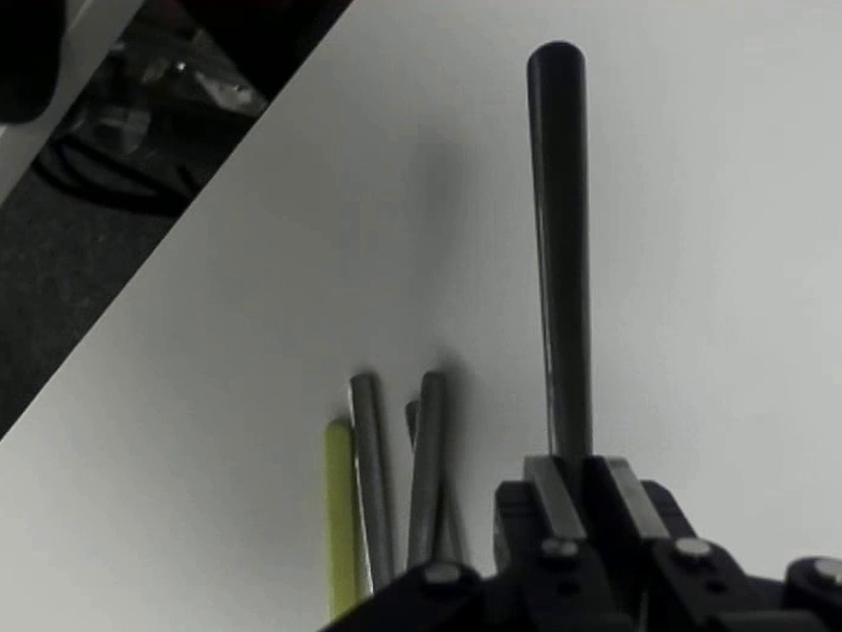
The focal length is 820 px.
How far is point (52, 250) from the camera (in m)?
1.279
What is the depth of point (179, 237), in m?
0.347
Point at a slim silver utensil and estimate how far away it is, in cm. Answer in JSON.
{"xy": [563, 253], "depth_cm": 17.4}
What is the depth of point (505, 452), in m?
0.306
